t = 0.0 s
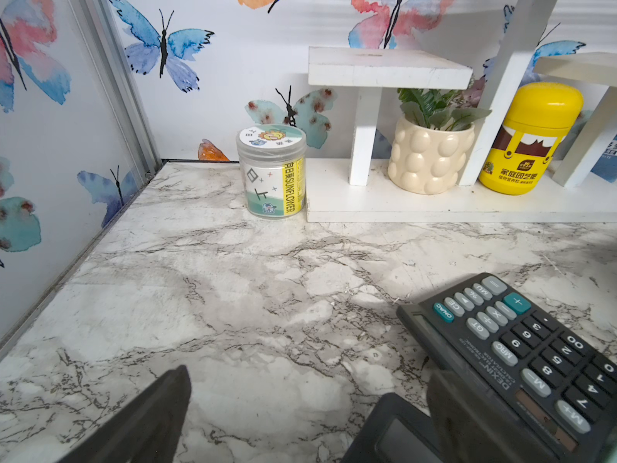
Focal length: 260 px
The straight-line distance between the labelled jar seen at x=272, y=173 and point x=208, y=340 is 173mm.
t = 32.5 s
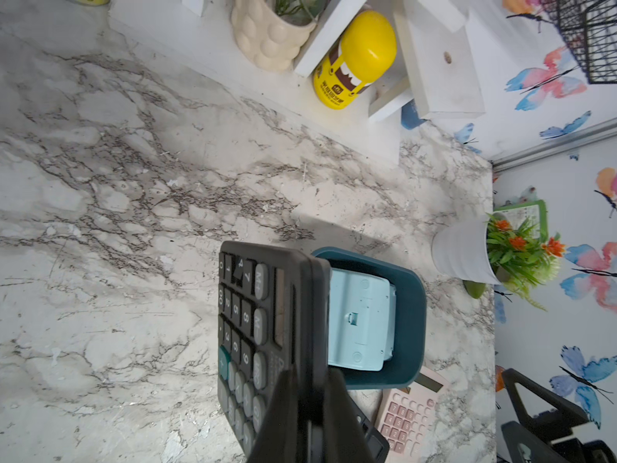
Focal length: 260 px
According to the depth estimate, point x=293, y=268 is 84mm from the camera.
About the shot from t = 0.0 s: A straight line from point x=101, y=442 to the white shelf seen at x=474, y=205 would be 397mm long.
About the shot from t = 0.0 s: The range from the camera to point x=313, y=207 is 329mm.
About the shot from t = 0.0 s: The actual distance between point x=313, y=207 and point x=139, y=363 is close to 227mm.
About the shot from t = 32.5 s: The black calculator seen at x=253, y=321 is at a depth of 118mm.
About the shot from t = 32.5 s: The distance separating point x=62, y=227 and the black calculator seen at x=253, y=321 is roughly 263mm.
